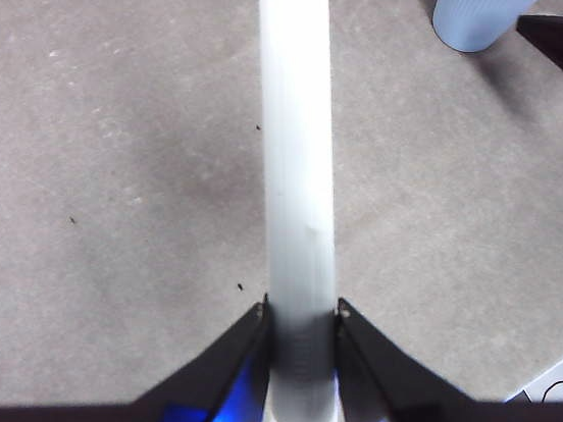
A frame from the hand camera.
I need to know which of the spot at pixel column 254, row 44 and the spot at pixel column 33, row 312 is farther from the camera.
Comparing how far the spot at pixel column 254, row 44 and the spot at pixel column 33, row 312 are from the camera, the farther is the spot at pixel column 254, row 44.
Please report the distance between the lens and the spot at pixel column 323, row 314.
The distance from the camera to the spot at pixel column 323, row 314 is 117 mm.
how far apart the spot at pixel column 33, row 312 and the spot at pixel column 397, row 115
Measured in 3D, the distance from the spot at pixel column 33, row 312 to the spot at pixel column 397, row 115 is 296 mm.
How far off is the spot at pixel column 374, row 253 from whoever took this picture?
By my estimate, the spot at pixel column 374, row 253 is 331 mm from the camera.
